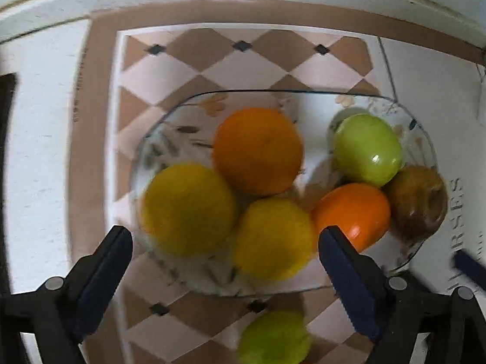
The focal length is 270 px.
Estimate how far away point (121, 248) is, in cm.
10.1
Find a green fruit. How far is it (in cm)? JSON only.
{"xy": [276, 342], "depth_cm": 15.4}
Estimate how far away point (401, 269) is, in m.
0.208
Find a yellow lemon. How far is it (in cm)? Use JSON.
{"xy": [189, 205], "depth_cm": 14.9}
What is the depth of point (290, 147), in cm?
17.1
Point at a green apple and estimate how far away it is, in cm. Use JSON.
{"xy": [365, 144], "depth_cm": 17.3}
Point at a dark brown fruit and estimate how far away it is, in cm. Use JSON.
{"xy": [416, 193], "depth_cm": 16.0}
